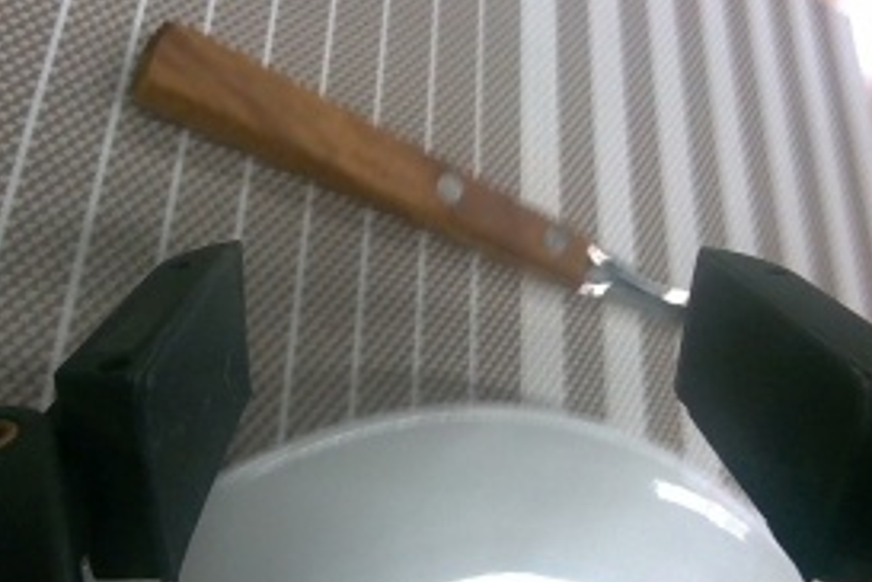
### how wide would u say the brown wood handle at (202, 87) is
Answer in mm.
14 mm

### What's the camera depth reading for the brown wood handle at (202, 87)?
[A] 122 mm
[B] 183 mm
A

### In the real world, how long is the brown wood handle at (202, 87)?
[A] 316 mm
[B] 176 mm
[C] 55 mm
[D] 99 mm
D

